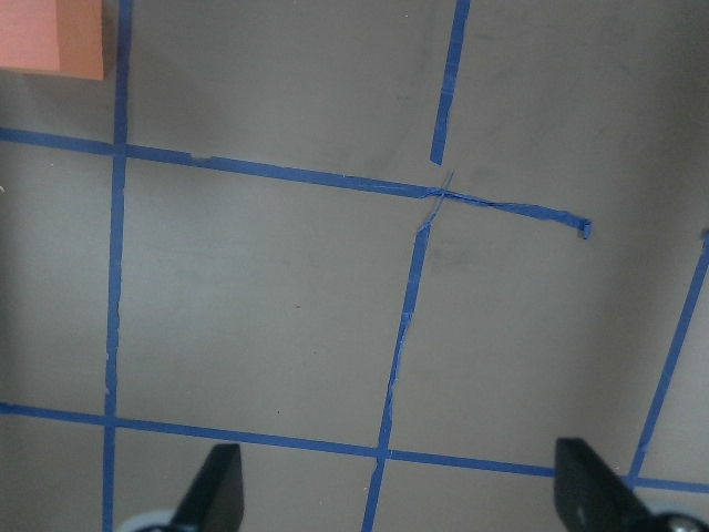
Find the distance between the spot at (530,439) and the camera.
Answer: From the lens, the spot at (530,439) is about 0.468 meters away.
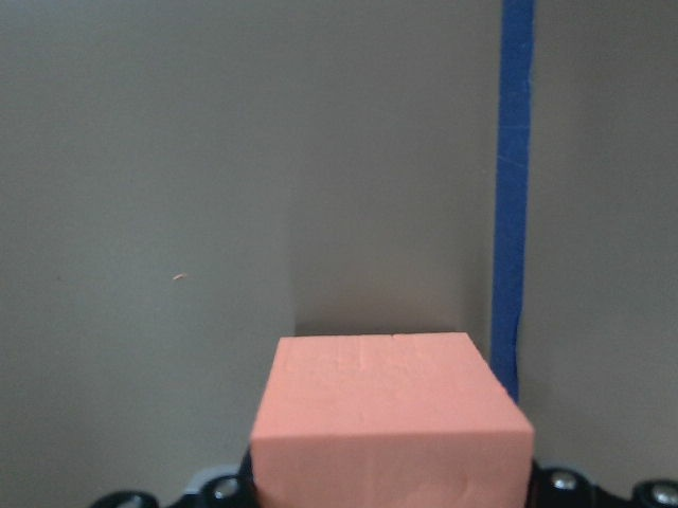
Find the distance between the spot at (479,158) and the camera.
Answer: From the lens, the spot at (479,158) is about 0.156 meters away.
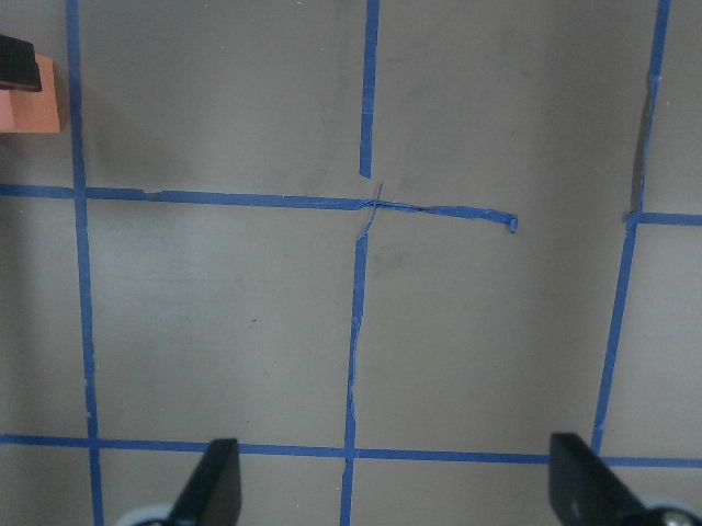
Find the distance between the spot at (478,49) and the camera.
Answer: From the lens, the spot at (478,49) is about 0.417 meters away.
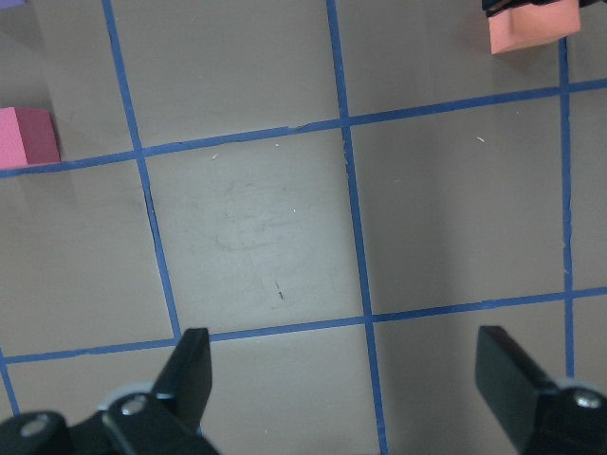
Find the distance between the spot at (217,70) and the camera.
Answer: From the lens, the spot at (217,70) is about 0.488 meters away.
